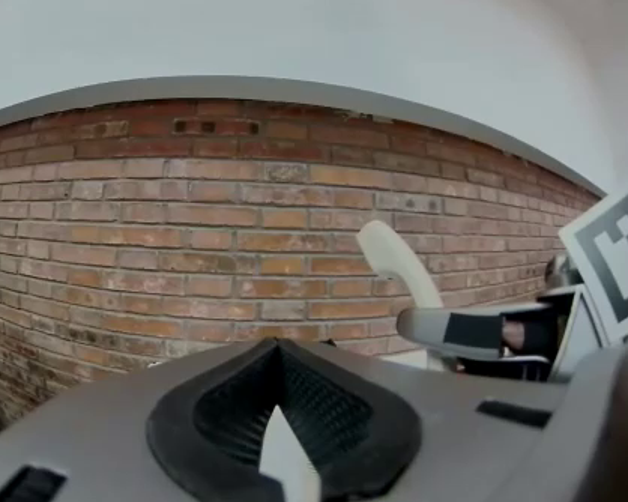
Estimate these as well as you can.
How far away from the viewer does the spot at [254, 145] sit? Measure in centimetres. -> 51.0 cm
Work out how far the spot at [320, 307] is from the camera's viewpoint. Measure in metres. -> 0.583 m
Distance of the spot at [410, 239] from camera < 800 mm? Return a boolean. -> true
